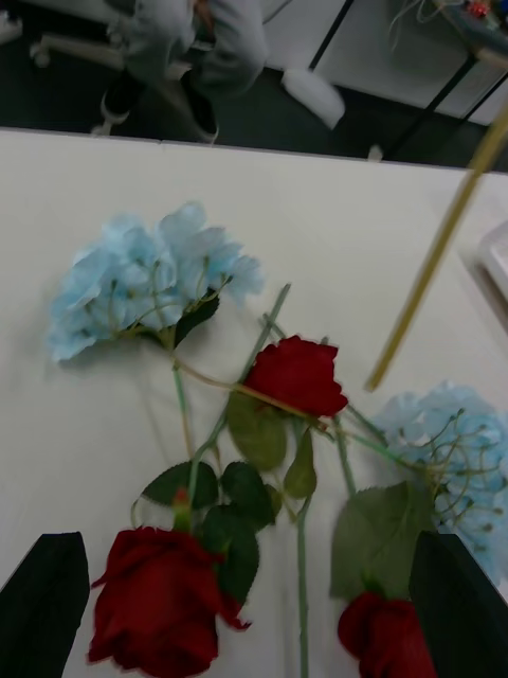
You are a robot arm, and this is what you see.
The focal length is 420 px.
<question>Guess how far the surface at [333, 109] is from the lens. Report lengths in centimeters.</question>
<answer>214.2 cm.</answer>
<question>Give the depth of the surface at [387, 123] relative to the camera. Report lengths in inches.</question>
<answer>98.9 in.</answer>
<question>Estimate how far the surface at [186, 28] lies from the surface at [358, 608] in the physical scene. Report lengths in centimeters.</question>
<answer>132.6 cm.</answer>
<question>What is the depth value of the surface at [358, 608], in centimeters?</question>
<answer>30.3 cm.</answer>
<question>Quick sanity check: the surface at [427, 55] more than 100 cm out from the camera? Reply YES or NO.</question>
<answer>YES.</answer>
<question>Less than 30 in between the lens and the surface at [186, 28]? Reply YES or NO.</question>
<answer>NO.</answer>
